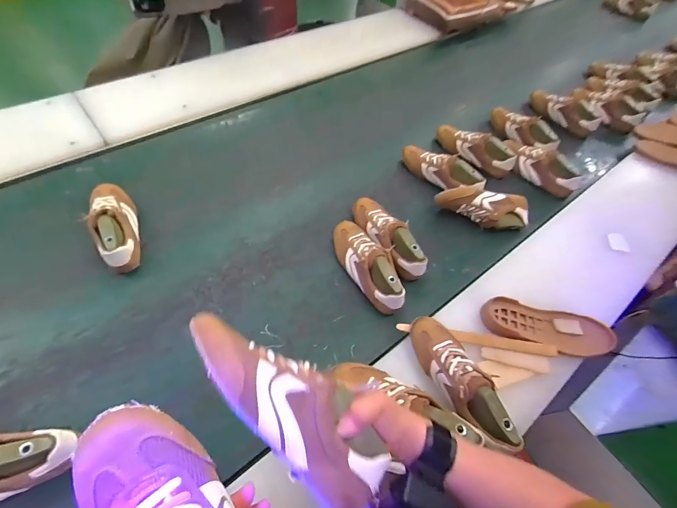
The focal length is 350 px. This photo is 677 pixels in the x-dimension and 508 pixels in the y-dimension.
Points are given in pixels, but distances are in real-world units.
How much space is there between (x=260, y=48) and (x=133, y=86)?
47.7cm

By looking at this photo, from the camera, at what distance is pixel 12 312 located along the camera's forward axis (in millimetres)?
660

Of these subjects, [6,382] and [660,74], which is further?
[660,74]

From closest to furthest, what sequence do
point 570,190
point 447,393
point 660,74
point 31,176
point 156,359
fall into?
point 447,393 < point 156,359 < point 31,176 < point 570,190 < point 660,74

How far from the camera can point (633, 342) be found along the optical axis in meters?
0.86

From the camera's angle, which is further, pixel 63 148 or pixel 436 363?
pixel 63 148

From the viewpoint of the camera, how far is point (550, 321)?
720 millimetres

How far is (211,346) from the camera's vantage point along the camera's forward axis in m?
0.33

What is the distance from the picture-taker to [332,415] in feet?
1.13

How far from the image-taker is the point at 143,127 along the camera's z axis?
3.126 ft

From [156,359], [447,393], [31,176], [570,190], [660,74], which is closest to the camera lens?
[447,393]

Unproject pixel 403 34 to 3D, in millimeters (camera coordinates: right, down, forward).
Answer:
(288, -969, 1536)

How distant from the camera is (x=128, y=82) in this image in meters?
1.02

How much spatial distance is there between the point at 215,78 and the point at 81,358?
3.099 ft

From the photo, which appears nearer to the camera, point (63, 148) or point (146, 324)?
point (146, 324)

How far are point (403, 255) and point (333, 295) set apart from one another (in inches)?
7.23

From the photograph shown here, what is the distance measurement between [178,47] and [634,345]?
2264 mm

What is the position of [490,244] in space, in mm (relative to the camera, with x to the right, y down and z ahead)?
(410, -26, 938)

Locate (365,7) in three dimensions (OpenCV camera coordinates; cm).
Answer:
(15.5, -139.7, 197.7)

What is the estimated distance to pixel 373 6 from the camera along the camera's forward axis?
1.91 meters

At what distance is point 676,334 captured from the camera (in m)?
0.85

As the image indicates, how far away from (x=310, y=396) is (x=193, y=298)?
0.47m

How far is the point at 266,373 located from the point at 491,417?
38.9cm
